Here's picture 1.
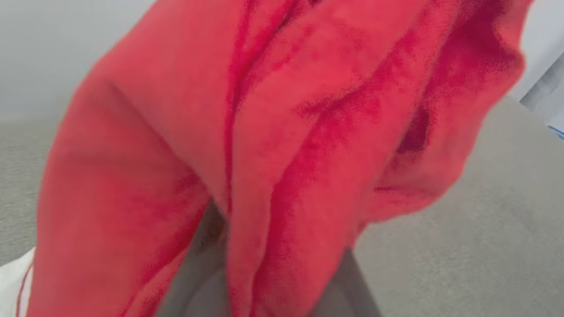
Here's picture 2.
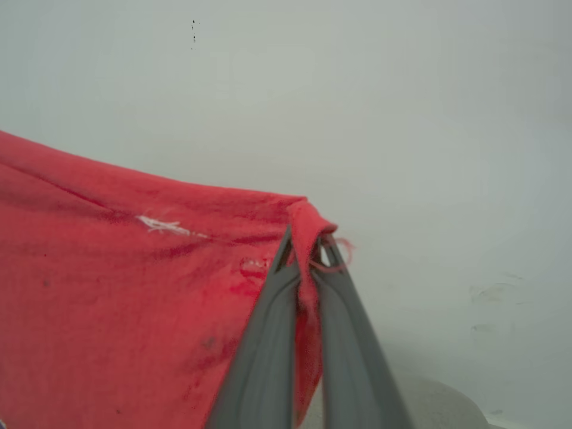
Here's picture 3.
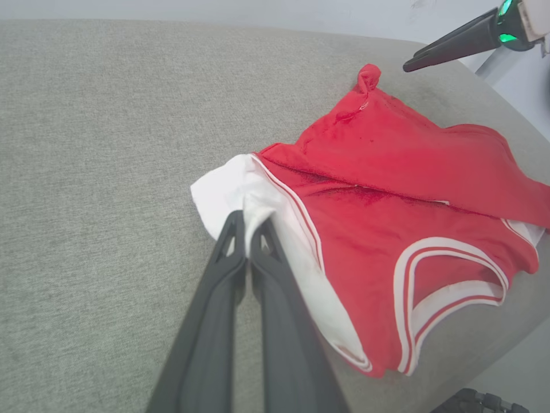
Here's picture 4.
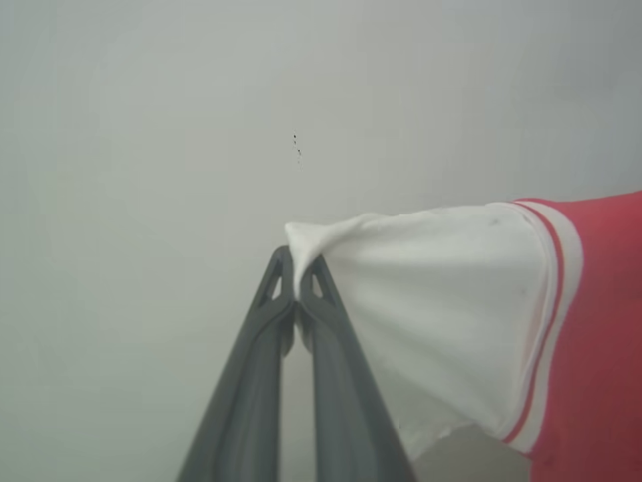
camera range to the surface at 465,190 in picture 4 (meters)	0.659
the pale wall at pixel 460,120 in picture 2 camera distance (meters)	0.447
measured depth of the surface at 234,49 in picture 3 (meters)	0.352
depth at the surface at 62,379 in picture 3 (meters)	0.148
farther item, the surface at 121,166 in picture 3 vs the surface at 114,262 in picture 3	surface at 121,166 in picture 3
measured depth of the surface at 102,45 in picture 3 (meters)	0.293
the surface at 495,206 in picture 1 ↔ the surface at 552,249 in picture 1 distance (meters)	0.070
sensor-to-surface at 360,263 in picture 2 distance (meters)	0.616
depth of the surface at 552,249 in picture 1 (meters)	0.460
